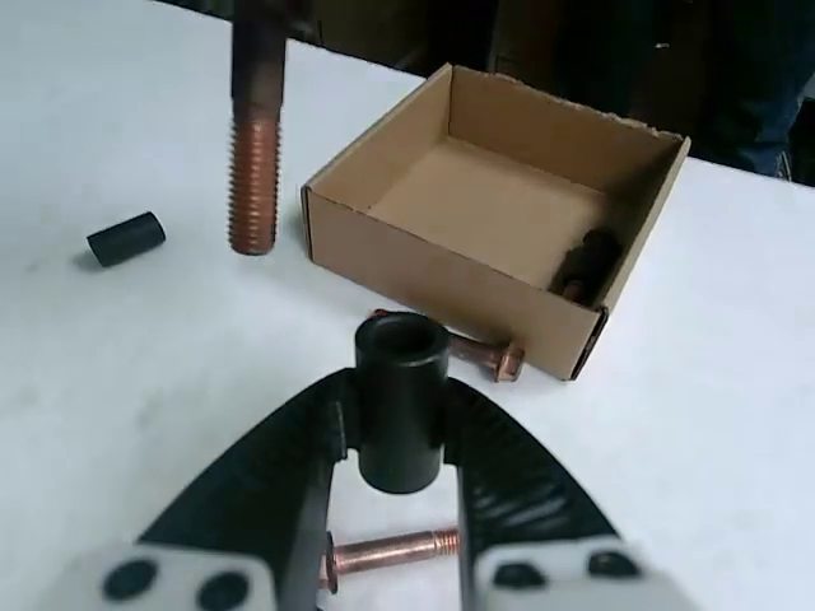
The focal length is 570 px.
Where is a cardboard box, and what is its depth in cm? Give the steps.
Position in the image: (420, 274)
Edge pixels: (356, 141), (629, 275)
Span in the image = sqrt((629 - 356)^2 + (275 - 141)^2) = 304 px
True span: about 15.3 cm
Distance = focal length * true span / span in the image = 570 * 15.3 / 304 = 28.7 cm
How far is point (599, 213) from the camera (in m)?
0.353
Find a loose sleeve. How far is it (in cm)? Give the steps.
Position in the image: (126, 238)
Edge pixels: (120, 223), (134, 257)
Span in the image = sqrt((134 - 120)^2 + (257 - 223)^2) = 37 px
True span: about 1.8 cm
Distance = focal length * true span / span in the image = 570 * 1.8 / 37 = 27.7 cm
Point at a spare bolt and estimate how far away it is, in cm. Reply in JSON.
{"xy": [471, 350], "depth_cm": 26.8}
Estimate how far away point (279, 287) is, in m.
0.298
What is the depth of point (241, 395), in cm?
25.5
